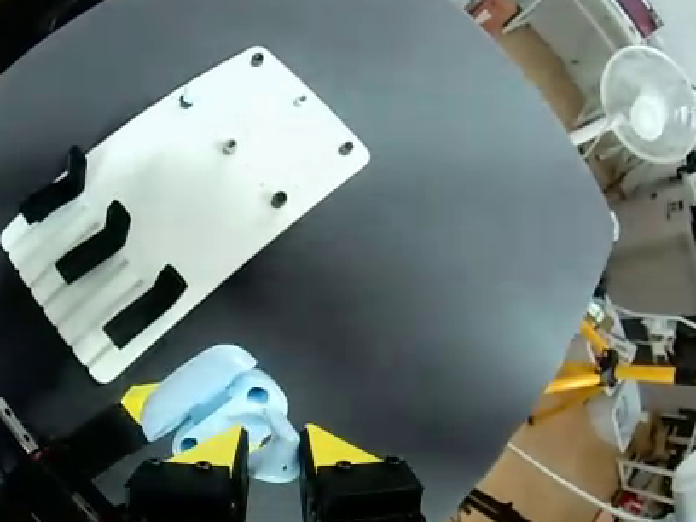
How far is the point at (533, 48) from me, looking through this camera, in inches?

79.6 inches

In this picture, how far from the camera is the point at (534, 476), in inches?

52.0 inches

Report the depth value at the point at (50, 340). Give it in inches.

8.0 inches

Give the depth of the point at (304, 63) relative to the camera. Give it in inches.

12.8 inches

